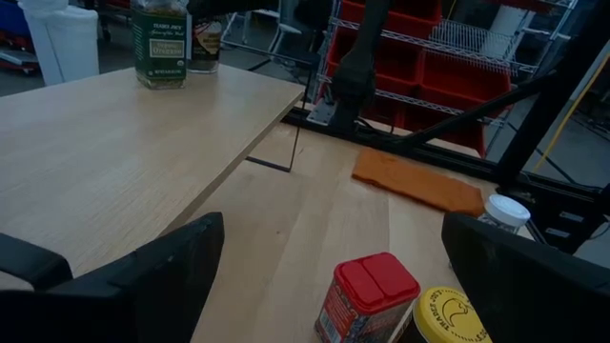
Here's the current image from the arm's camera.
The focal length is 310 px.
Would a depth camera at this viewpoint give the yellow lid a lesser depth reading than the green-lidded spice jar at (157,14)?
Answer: Yes
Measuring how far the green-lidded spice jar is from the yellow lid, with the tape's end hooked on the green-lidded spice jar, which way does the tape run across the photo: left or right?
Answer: Right
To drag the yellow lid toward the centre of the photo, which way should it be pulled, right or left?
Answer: Left
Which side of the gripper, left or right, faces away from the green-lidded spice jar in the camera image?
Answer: Right
